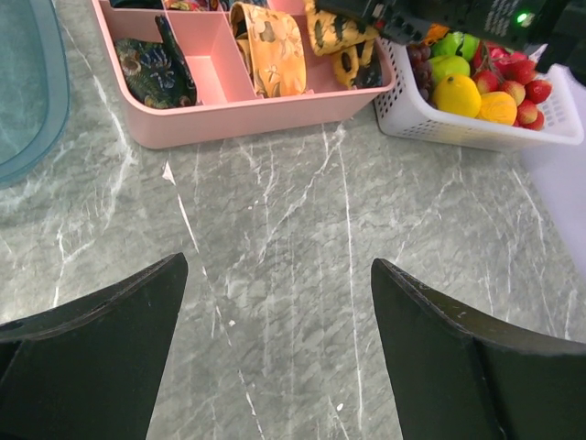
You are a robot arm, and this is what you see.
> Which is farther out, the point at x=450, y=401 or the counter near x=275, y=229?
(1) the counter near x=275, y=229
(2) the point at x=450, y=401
(1)
